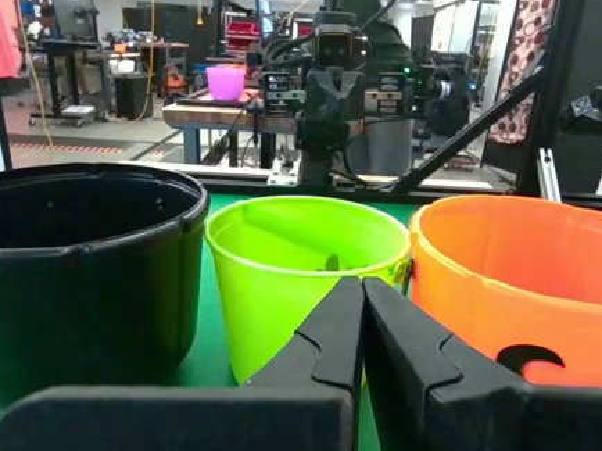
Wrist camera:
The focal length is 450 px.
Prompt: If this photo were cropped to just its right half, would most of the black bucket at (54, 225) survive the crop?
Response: No.

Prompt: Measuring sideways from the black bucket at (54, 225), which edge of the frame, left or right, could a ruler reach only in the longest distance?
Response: Right.

